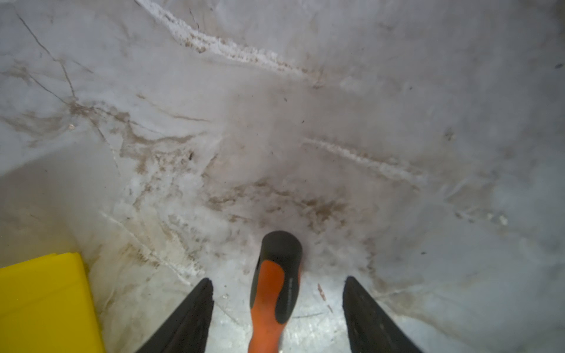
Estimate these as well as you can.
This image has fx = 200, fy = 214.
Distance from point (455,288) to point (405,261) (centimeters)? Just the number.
2.6

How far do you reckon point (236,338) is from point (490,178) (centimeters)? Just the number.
16.7

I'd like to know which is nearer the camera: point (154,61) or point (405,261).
point (405,261)

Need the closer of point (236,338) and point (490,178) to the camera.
point (490,178)

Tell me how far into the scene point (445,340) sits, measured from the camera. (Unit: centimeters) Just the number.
10.3

